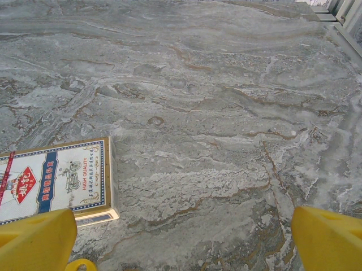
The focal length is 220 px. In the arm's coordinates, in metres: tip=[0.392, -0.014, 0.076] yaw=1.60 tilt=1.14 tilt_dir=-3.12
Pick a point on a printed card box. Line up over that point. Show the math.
Printed card box: at (57, 178)
Spot straight below the gripper: (183, 251)
Error right in the picture ≈ -0.085 m
Error up in the picture ≈ 0.041 m
Picture right, in the arm's axes = (cos(yaw), sin(yaw)) = (cos(1.60), sin(1.60)) = (-0.029, 1.000)
Picture up, in the arm's axes = (-sin(yaw), cos(yaw)) = (-1.000, -0.029)
Move = error right * picture right + error up * picture up = -0.085 * (-0.029, 1.000) + 0.041 * (-1.000, -0.029) = (-0.039, -0.086) m
New position = tip + move = (0.392, -0.014) + (-0.039, -0.086) = (0.353, -0.100) m
Distance to move = sqrt((-0.039)^2 + (-0.086)^2) = 0.094 m
Lined up before moving (within 0.02 m)? 0.094 >= 0.02, so no
